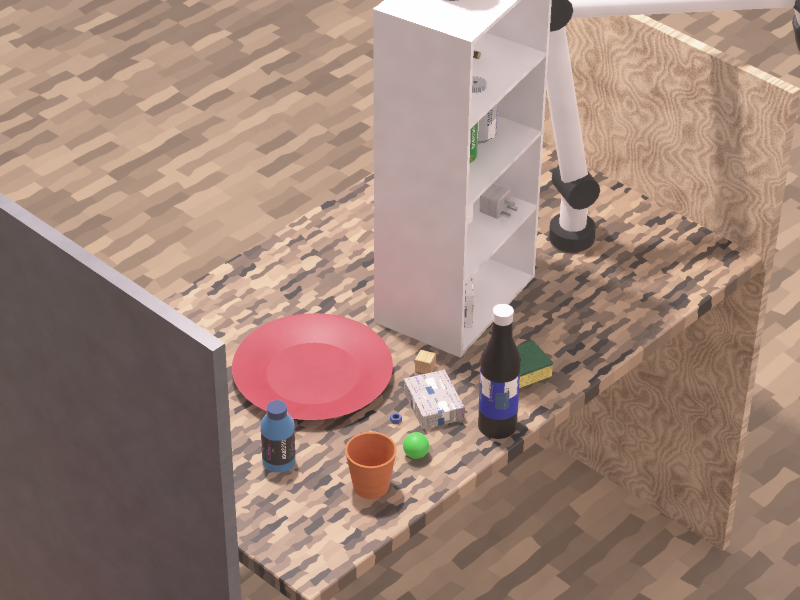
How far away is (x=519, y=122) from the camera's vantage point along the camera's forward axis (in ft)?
10.74

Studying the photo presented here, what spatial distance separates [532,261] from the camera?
342.8 cm

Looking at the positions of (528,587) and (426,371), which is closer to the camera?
(426,371)

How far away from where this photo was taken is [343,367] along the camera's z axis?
3270 mm

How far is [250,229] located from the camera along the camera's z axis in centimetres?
470.7

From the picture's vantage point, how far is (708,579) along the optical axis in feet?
12.76

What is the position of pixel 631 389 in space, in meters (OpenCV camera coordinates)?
(0.438, 0.169, 3.911)

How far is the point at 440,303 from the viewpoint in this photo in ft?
10.67

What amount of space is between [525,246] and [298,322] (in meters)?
0.40

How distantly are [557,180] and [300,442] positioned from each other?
0.67 meters

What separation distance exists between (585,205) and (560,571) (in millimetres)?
809

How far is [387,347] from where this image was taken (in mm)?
3283

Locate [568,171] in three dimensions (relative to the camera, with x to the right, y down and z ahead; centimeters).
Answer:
(27.8, -21.2, 341.0)

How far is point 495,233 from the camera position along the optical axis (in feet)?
10.81

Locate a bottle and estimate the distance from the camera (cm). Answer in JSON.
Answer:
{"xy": [277, 438], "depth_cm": 304.9}

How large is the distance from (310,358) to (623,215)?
0.66m

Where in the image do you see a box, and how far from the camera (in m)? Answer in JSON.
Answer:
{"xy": [433, 399], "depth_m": 3.180}

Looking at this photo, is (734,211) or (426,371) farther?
(734,211)
